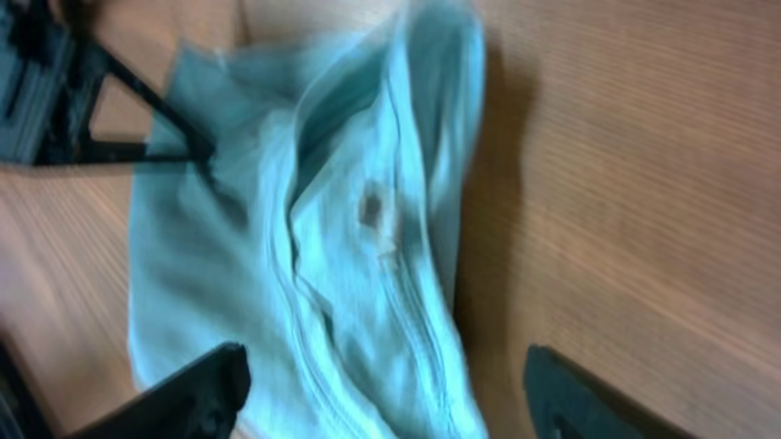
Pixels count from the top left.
Does reaching the shirt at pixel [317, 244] mean moving the hand left or right? -> Left.
how far do I still have to push forward to be even with the shirt -> 83 millimetres.
